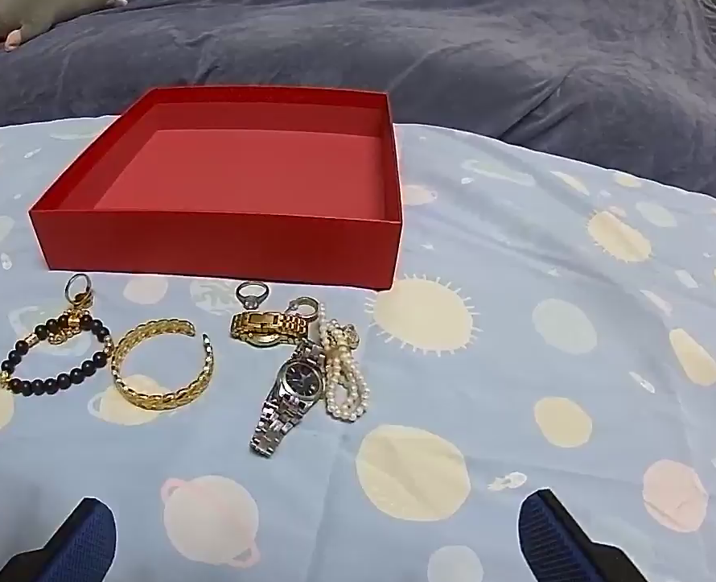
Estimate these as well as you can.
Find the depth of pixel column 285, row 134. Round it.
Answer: 48 centimetres
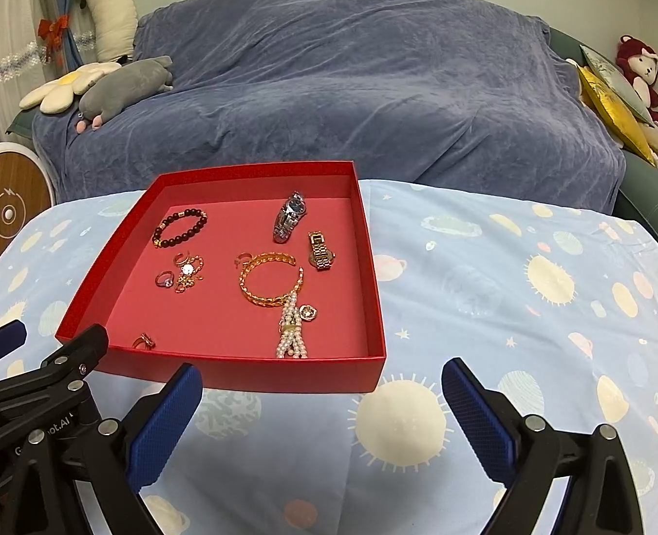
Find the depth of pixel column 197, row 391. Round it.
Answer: 10 centimetres
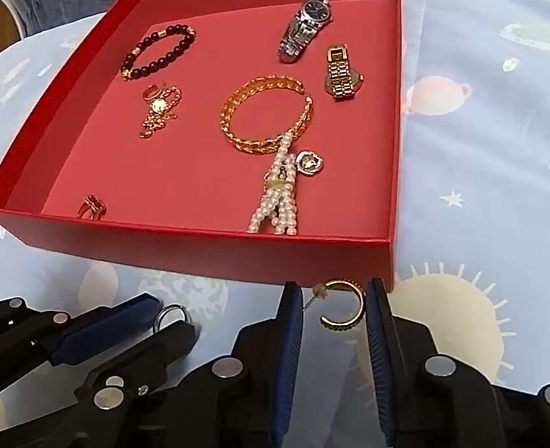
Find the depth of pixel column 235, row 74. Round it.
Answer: 26 centimetres
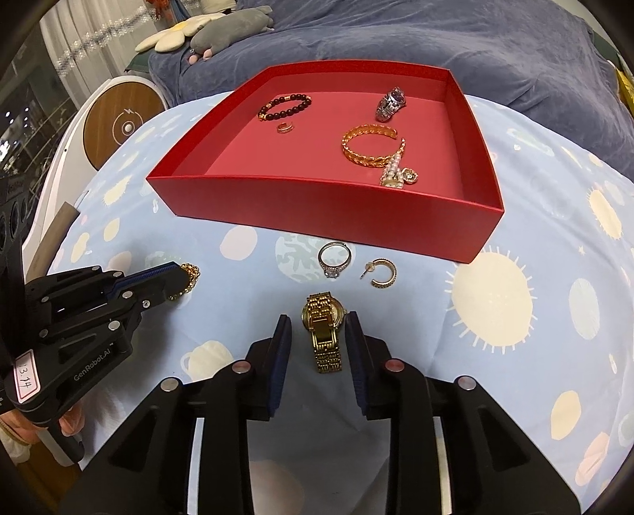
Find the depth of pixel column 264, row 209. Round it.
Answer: 15 centimetres
